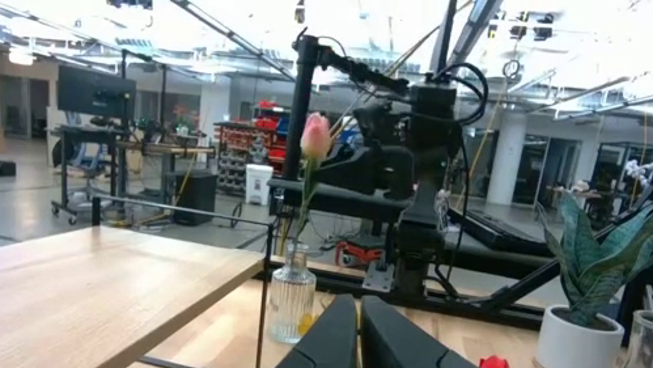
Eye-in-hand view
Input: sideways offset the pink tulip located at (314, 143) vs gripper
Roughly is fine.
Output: Left by 2 cm
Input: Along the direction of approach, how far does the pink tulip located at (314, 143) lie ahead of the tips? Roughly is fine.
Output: 43 cm
